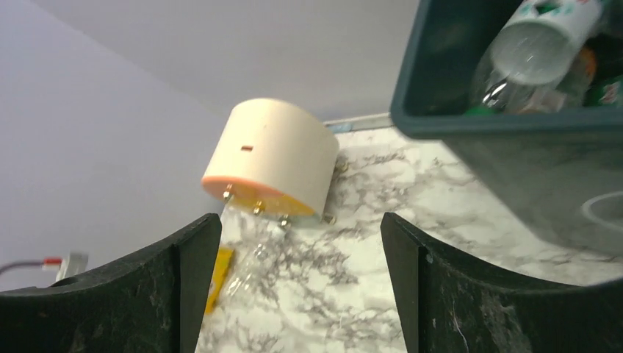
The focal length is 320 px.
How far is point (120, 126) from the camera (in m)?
0.825
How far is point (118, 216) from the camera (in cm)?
82.2
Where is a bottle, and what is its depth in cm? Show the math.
Pixel: (535, 47)
Endpoints: (501, 30), (567, 73)
Apparent size = √((567 - 501)² + (73 - 30)²) = 79 px
Actual size ≈ 6.4 cm
Distance = focal length × actual size / apparent size = 320 × 6.4 / 79 = 25.9 cm
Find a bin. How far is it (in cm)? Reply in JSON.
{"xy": [544, 158], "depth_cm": 19.7}
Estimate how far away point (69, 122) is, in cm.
75.1
